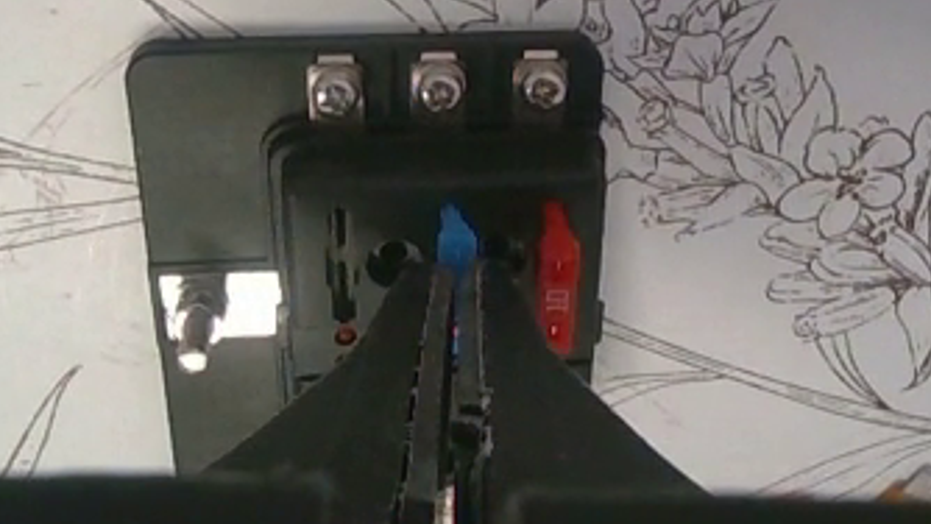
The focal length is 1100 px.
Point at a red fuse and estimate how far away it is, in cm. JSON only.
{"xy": [558, 266], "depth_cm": 15.9}
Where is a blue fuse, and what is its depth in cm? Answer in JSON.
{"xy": [455, 238], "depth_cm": 15.4}
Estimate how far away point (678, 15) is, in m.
0.168
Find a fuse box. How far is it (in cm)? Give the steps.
Pixel: (213, 210)
Edge pixels: (145, 254), (607, 241)
Size in pixels = sqrt((607 - 145)^2 + (254 - 241)^2) = 462 px
Actual size: about 7.1 cm
Distance from the camera = focal length * actual size / size in pixels = 1100 * 7.1 / 462 = 16.9 cm
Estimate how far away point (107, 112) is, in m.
0.165
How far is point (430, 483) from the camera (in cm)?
7.8
